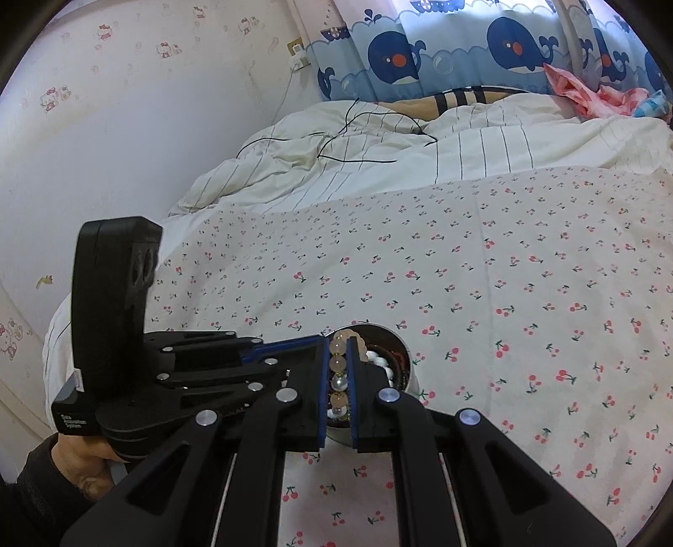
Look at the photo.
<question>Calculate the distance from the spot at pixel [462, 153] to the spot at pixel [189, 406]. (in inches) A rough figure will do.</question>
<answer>24in</answer>
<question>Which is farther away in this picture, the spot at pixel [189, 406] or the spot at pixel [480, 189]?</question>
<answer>the spot at pixel [480, 189]</answer>
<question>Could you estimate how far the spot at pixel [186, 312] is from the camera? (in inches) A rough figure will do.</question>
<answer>16in</answer>
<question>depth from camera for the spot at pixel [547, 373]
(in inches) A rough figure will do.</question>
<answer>6in</answer>
